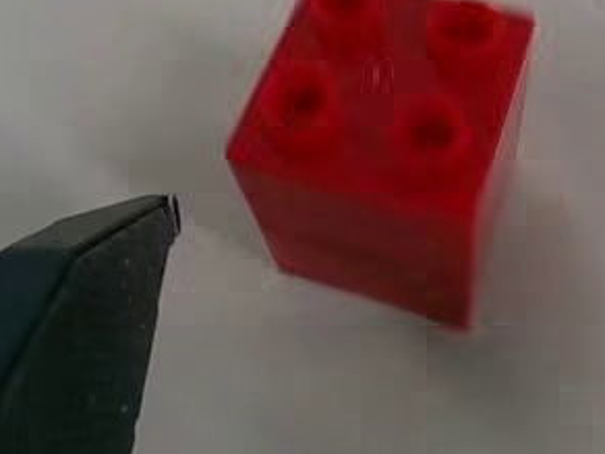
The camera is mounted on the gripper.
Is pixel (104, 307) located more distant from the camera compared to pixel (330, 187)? No.
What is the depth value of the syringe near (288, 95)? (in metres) Syringe not visible.
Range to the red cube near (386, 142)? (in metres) Around 0.107m.
